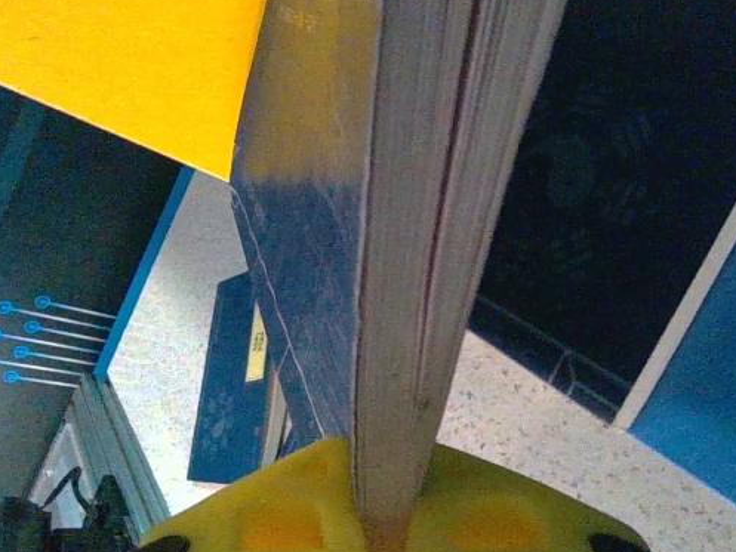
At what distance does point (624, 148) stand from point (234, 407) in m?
0.43

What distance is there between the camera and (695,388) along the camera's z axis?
11.7 cm

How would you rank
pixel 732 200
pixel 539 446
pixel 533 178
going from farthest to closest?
pixel 539 446 > pixel 533 178 > pixel 732 200

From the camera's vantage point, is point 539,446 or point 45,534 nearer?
point 539,446

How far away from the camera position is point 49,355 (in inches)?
30.86

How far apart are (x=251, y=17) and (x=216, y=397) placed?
0.37 m

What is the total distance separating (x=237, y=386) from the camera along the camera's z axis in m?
0.49

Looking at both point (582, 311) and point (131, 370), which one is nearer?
point (582, 311)

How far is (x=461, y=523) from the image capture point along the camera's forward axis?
0.228 feet

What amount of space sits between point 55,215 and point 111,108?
590 mm

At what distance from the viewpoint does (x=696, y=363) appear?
0.12 metres

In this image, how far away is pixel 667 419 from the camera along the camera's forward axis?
0.393ft

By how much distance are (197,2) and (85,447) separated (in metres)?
0.67

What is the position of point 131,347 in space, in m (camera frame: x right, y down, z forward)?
(-0.293, 0.088, 0.723)

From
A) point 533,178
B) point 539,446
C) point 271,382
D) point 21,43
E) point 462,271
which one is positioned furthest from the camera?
point 271,382

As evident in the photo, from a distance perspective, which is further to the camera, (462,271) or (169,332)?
(169,332)

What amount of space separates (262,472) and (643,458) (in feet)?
0.76

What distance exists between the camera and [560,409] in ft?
0.96

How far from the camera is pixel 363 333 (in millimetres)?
62

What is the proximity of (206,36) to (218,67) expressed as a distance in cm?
1.2

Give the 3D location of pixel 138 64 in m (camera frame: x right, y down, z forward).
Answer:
(-0.085, -0.079, 0.213)

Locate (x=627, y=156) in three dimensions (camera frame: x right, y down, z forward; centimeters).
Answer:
(5.3, -2.4, 11.6)

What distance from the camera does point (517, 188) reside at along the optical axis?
0.13 metres
